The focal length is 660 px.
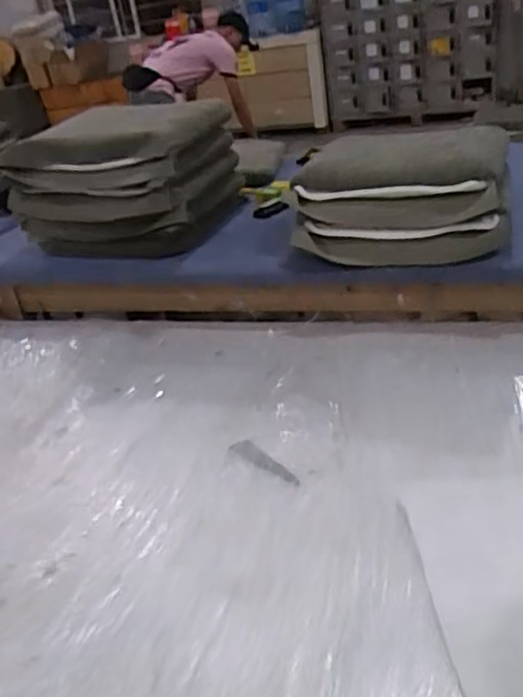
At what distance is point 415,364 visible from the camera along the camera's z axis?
4.225ft

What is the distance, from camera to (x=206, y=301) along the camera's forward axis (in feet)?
5.39

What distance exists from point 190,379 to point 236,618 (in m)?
0.63

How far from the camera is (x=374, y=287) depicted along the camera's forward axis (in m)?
1.44

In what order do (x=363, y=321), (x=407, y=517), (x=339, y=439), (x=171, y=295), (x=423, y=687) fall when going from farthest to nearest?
(x=171, y=295)
(x=363, y=321)
(x=339, y=439)
(x=407, y=517)
(x=423, y=687)

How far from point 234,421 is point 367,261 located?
452 millimetres

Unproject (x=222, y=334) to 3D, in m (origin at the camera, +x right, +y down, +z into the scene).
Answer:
(-0.092, -0.033, 1.554)

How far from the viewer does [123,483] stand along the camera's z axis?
111.9cm

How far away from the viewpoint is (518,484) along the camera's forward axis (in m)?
0.94

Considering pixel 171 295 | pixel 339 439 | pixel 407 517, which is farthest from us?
pixel 171 295

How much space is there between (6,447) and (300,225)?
2.437ft

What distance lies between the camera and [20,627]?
0.89 m

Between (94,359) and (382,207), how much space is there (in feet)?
2.39

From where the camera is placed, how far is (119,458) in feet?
3.87

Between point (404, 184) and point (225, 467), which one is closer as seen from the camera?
point (225, 467)

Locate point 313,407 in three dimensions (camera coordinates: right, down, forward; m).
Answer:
(0.093, 0.106, 1.184)

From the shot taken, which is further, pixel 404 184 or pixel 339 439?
pixel 404 184

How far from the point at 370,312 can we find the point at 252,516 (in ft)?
2.18

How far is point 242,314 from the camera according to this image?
5.302 ft

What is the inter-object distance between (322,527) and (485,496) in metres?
0.24

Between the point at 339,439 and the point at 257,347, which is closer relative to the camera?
the point at 339,439

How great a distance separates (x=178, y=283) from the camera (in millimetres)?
1652

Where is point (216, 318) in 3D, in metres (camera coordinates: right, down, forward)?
(-0.110, -0.075, 1.647)
